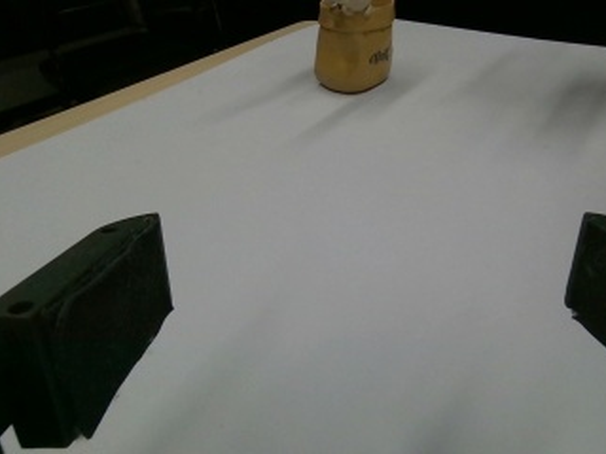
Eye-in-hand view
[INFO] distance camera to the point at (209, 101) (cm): 43.3
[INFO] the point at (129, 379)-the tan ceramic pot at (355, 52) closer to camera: point at (129, 379)
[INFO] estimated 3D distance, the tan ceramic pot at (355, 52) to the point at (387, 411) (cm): 33.3
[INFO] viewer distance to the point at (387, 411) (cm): 17.2
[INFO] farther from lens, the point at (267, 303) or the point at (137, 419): point at (267, 303)
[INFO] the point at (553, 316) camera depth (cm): 19.8
